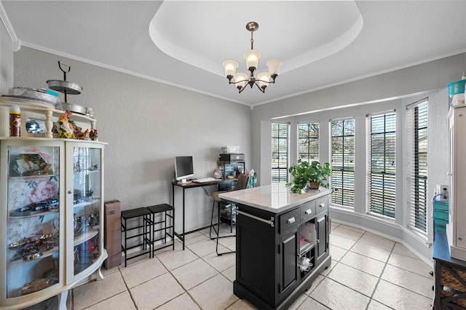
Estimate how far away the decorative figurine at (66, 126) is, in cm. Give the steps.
Edges: (65, 111), (70, 138)
Real span ≈ 26.0 cm
Apparent span = √((70 − 65)² + (138 − 111)²) = 27 px
Focal length ≈ 190 px
Distance = focal length × real span ÷ apparent span = 190 × 26.0 ÷ 27 = 183.0 cm
